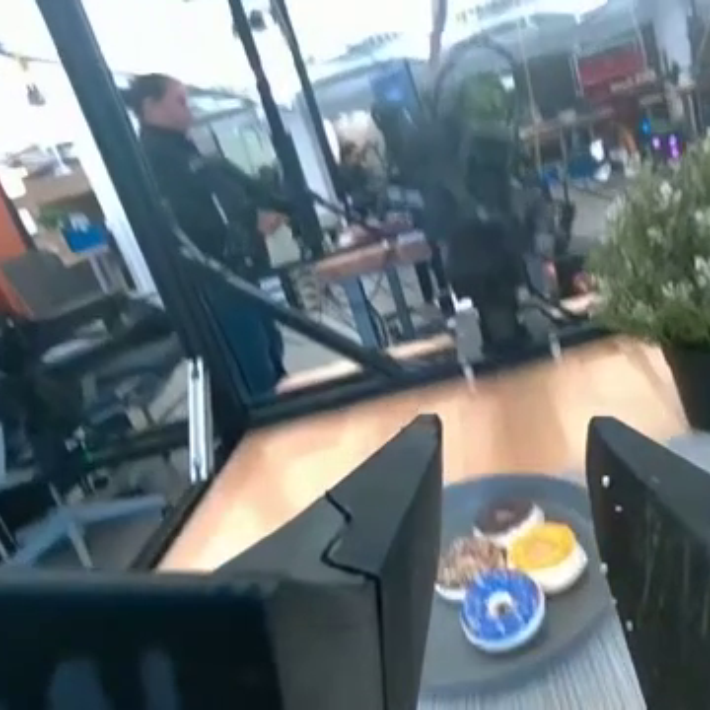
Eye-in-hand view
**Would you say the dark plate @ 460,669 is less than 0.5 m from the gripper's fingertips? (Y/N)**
Y

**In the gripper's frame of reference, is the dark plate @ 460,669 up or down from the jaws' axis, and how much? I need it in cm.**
The up/down move of the end effector in its own frame that lines it up with the dark plate @ 460,669 is 22.6 cm down.

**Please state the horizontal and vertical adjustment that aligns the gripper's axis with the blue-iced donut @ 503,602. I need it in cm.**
Move the gripper 1.9 cm to the right and 20.8 cm down.

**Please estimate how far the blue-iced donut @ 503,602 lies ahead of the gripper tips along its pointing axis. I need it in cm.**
20.3 cm more.

